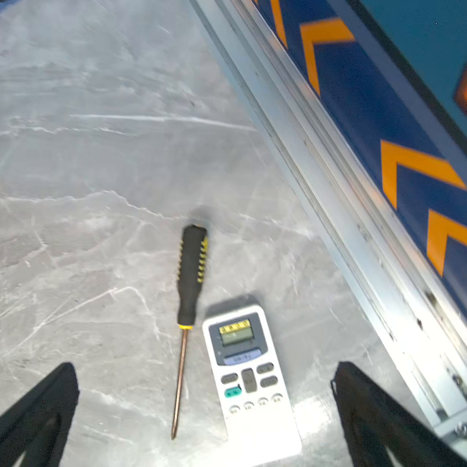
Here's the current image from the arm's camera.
**Measured horizontally, which side edge of the photo is a longer distance from the aluminium rail seen at [344, 210]: left or right? Return JSON.**
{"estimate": "left"}

**If this photo were rotated 180 degrees, would the aluminium rail seen at [344, 210] end up left of centre? Return JSON.**
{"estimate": "yes"}

**If the robot must leave behind whichever item appears nearer the top of the photo, which of the black-handled screwdriver seen at [190, 278] or the remote seen at [247, 376] does it take? Return JSON.**
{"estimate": "the remote"}

